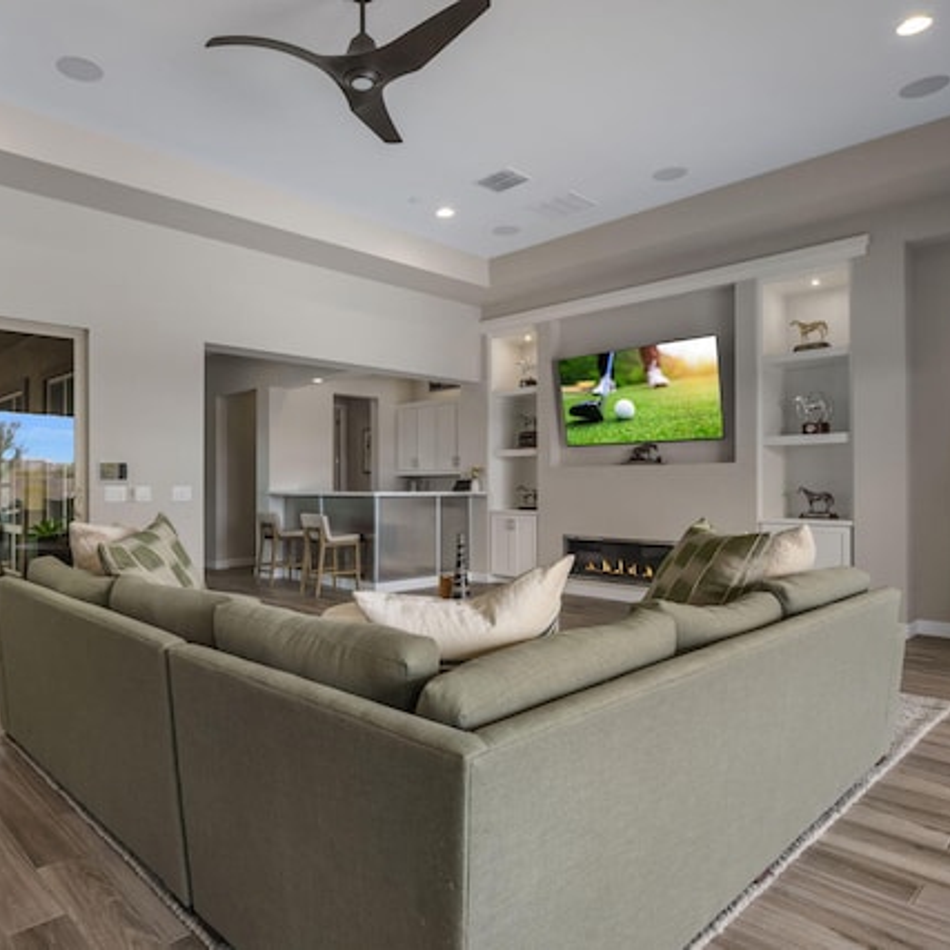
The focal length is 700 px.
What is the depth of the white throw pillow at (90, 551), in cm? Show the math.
Endpoints: (68, 532), (130, 532)
True span ≈ 27.2 cm
Apparent span = 130 − 68 = 62 px
Depth = focal length × true span ÷ apparent span = 700 × 27.2 ÷ 62 = 307.1 cm
